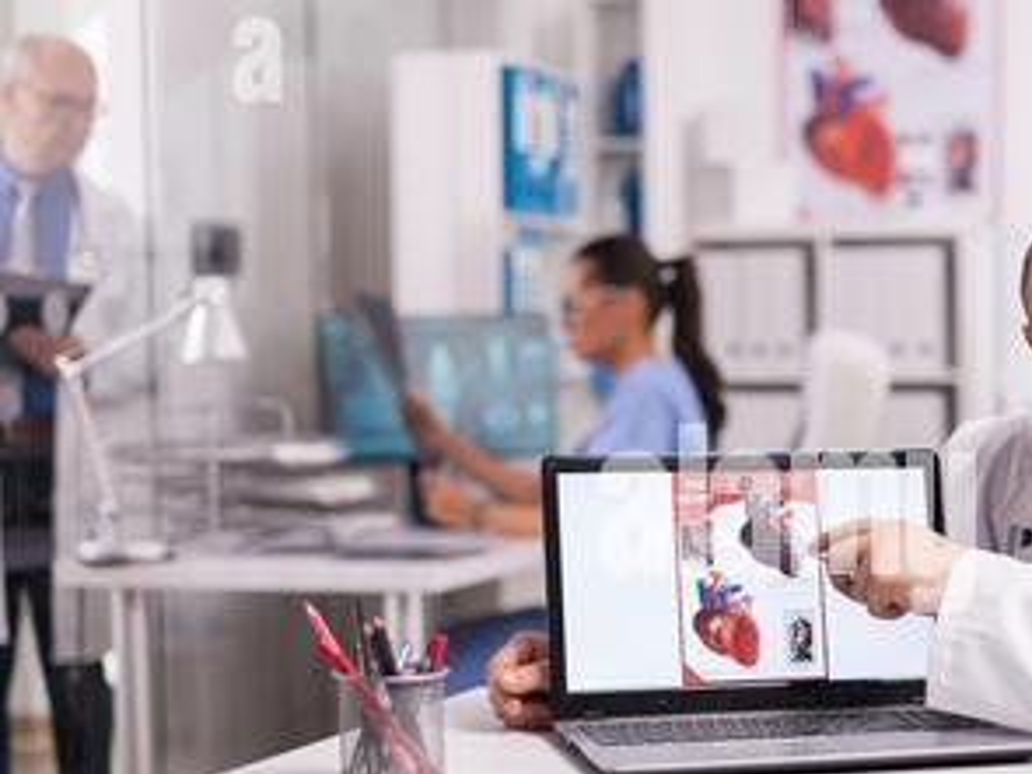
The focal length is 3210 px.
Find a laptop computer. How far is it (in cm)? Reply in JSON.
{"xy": [739, 618], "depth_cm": 297.3}
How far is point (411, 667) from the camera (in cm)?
283.2
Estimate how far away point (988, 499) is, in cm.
321.4
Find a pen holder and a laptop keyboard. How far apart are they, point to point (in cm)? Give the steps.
Pen holder: pixel (393, 733), depth ≈ 275.6 cm
Laptop keyboard: pixel (778, 726), depth ≈ 294.2 cm
Difference across the image ≈ 33.0 cm
Depth difference = 294.2 - 275.6 = 18.6 cm
Distance = √(difference across the image² + depth difference²) = √(33.0² + 18.6²) = 37.9 cm
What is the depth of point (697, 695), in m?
2.97
